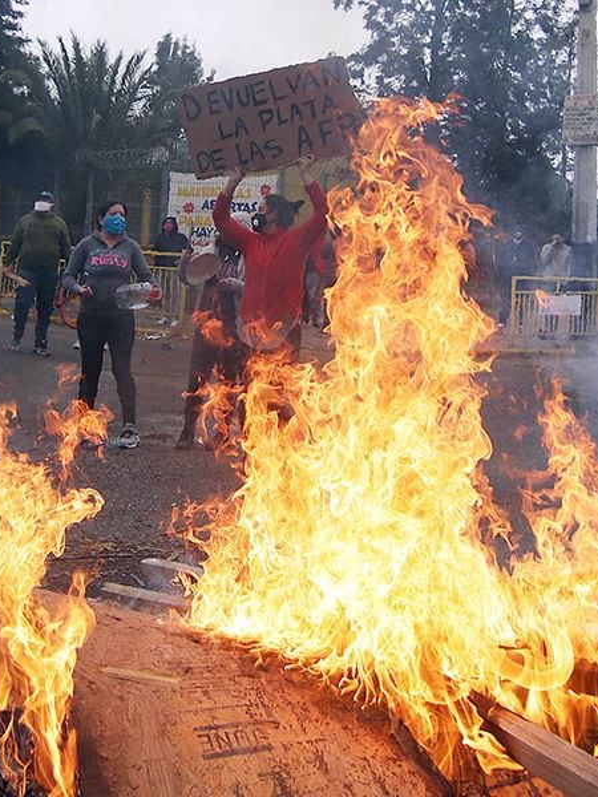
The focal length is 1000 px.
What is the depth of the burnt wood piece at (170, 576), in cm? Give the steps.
Opposite edges: (139, 562), (201, 575)
True size ≈ 28.4 cm
Size in pixels = sqrt((201 - 139)^2 + (575 - 562)^2) = 63 px
Depth = focal length * true size / size in pixels = 1000 * 28.4 / 63 = 450.8 cm
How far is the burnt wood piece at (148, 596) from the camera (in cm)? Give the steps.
Opposite edges: (99, 591), (187, 605)
True size ≈ 33.7 cm
Size in pixels = sqrt((187 - 99)^2 + (605 - 591)^2) = 89 px
Depth = focal length * true size / size in pixels = 1000 * 33.7 / 89 = 378.7 cm
